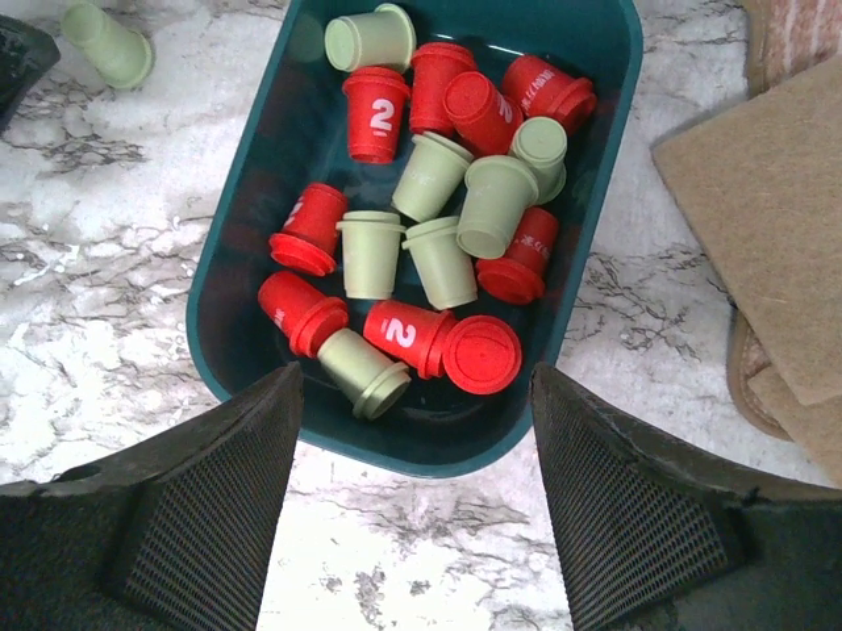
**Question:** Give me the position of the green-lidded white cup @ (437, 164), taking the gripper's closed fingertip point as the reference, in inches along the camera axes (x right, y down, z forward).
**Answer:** (0.5, -3.8, 4.4)

